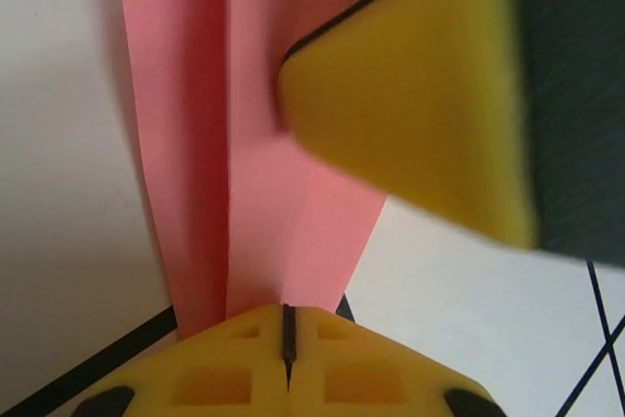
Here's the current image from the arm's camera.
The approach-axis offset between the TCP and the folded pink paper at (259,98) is 12 millimeters.
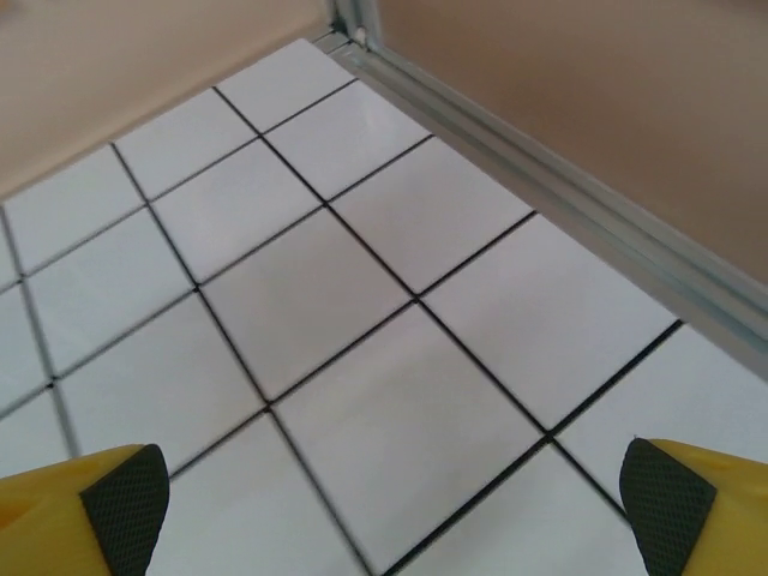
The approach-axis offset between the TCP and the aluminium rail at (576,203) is 217 millimeters.
